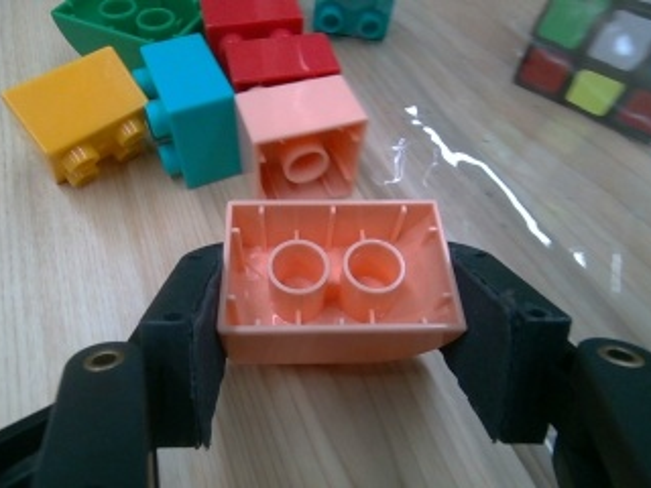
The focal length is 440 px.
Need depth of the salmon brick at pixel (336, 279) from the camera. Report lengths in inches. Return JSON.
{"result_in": 3.7}
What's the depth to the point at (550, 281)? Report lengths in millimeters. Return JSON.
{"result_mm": 132}
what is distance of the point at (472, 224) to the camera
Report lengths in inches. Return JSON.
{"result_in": 5.5}
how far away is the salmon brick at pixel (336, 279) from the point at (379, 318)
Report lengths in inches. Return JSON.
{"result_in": 0.5}
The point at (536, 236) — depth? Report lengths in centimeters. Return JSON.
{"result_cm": 14.0}
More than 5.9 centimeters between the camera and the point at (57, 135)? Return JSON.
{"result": true}
